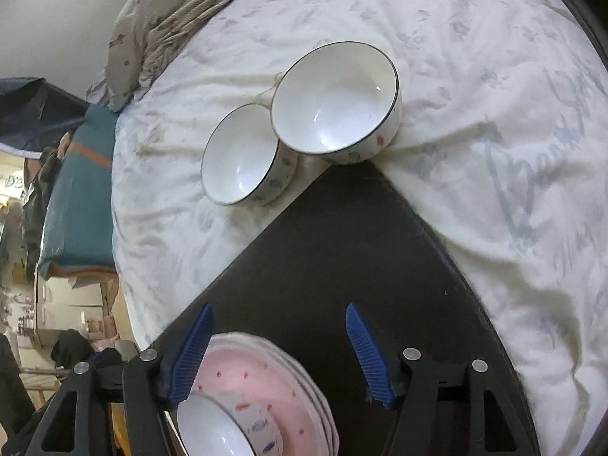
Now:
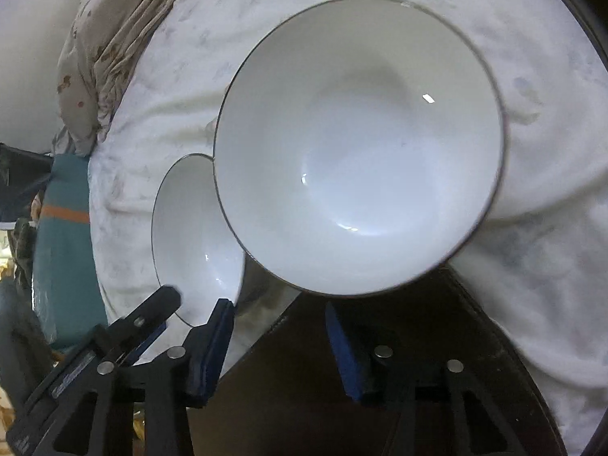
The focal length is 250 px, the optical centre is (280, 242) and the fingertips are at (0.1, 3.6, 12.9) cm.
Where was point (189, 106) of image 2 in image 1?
[243, 82]
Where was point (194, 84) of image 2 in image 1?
[251, 67]
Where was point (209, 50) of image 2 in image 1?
[267, 47]
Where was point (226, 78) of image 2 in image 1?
[276, 68]
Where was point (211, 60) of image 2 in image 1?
[267, 54]
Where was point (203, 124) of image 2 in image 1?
[253, 95]
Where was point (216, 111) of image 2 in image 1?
[267, 87]
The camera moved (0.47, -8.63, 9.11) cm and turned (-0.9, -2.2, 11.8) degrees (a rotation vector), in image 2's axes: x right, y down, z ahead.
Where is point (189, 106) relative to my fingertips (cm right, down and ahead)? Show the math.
Same point in image 1: (243, 82)
Lens distortion: significant, but it mostly cancels in the depth
With the camera's turn undone = (243, 82) rotated by (0.9, 2.2, -11.8) degrees = (220, 88)
Parallax in x = 220 - 189 = 31 px
Pixels from centre = 220 - 280 = -60 px
Depth = (focal length · move right - pixels from centre · move ahead) / parallax = (250 · 0.47 - (-60) · 9.11) / 31 = (117.5 - (-546.6)) / 31 = 664.1 / 31 = 21.4 cm
Right of the camera ≈ -9.2 cm
Down from the camera ≈ -13.7 cm
Offset = (right, down, depth) - fingertips = (-9.2, -13.7, 21.4) - (0.1, 3.6, 12.9) = (-9.3, -17.3, 8.5) cm
Would closing now pinch that exact spot? no
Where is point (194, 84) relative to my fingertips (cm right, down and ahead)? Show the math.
Same point in image 1: (251, 67)
Lens distortion: significant, but it mostly cancels in the depth
With the camera's turn undone = (251, 67) rotated by (0.9, 2.2, -11.8) degrees = (225, 71)
Parallax in x = 225 - 194 = 31 px
Pixels from centre = 225 - 280 = -55 px
Depth = (focal length · move right - pixels from centre · move ahead) / parallax = (250 · 0.47 - (-55) · 9.11) / 31 = (117.5 - (-501.05)) / 31 = 618.55 / 31 = 20.0 cm
Right of the camera ≈ -8.5 cm
Down from the camera ≈ -15.6 cm
Offset = (right, down, depth) - fingertips = (-8.5, -15.6, 20.0) - (0.1, 3.6, 12.9) = (-8.6, -19.2, 7.1) cm
Would closing now pinch that exact spot? no
